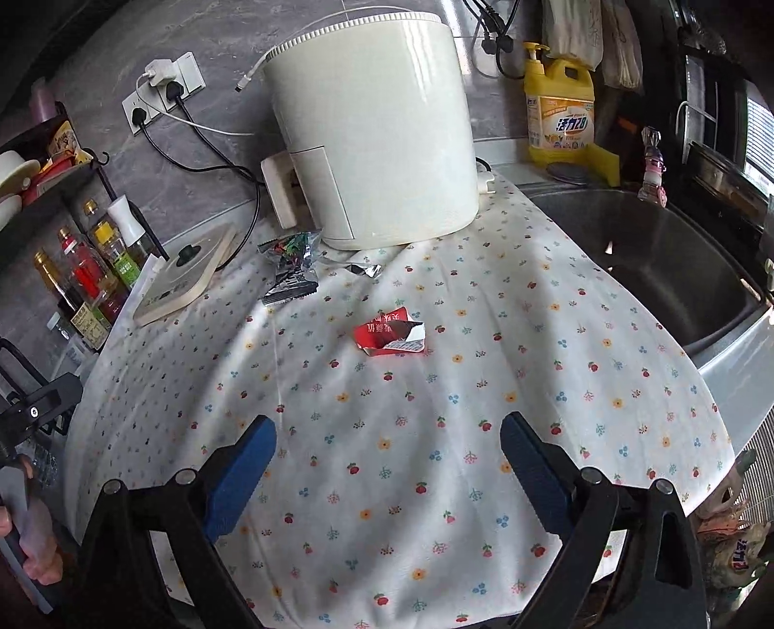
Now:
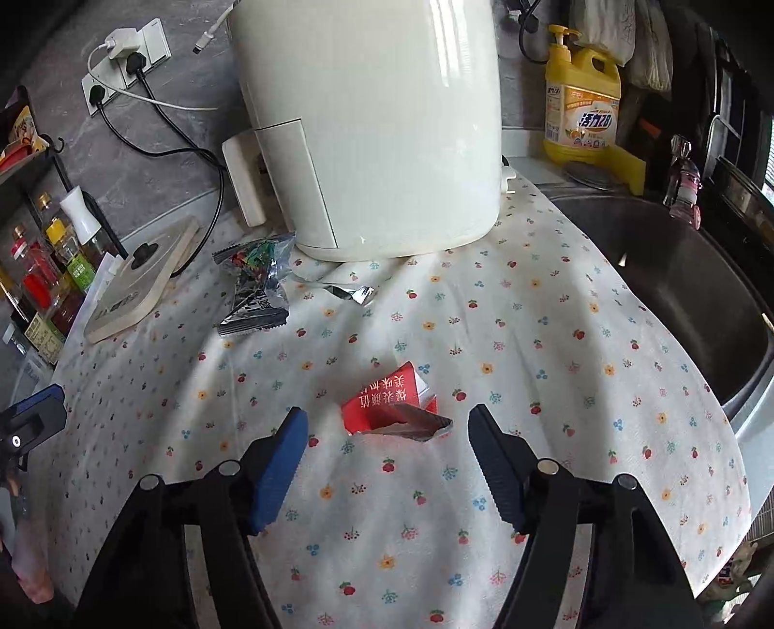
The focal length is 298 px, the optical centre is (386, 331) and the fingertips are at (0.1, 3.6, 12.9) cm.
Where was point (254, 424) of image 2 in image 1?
[290, 360]
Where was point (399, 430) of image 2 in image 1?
[396, 347]
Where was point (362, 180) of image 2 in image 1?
[369, 188]
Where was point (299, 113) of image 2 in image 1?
[322, 140]
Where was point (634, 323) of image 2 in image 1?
[583, 277]
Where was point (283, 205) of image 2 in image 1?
[312, 210]
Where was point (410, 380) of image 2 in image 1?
[403, 316]
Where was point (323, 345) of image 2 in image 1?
[343, 305]
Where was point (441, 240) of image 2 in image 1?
[432, 230]
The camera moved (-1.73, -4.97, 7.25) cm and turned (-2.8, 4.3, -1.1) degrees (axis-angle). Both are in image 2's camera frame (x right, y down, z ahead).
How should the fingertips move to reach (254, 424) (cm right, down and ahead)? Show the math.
Same point in image 1: (290, 360)
Lens distortion: too large to triangulate
Depth by eye ≈ 17.4 cm
Right of the camera ≈ -8.6 cm
Down from the camera ≈ 6.1 cm
From the fingertips = (right, down, depth) - fingertips = (-8.6, 6.1, 17.4) - (0.1, 3.6, 12.9) = (-8.7, 2.5, 4.5) cm
Is that point where the fingertips would close? no
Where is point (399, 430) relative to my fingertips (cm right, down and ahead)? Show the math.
Same point in image 1: (396, 347)
Lens distortion: small
Corrected for the turn = (396, 347) rotated by (2.8, -4.3, 1.1) degrees = (373, 332)
Disparity in y = 332 - 430 = -98 px
Pixels from centre = 332 - 331 = 1 px
Depth = (focal length · move down - pixels from centre · move ahead) / disparity = (298 · (-4.97) - 1 · 7.25) / (-98) = (-1481.06 - 7.25) / (-98) = -1488.31 / (-98) = 15.2 cm
Right of the camera ≈ 0.7 cm
Down from the camera ≈ 5.2 cm
From the fingertips = (right, down, depth) - fingertips = (0.7, 5.2, 15.2) - (0.1, 3.6, 12.9) = (0.6, 1.6, 2.3) cm
Is that point where the fingertips would close? no
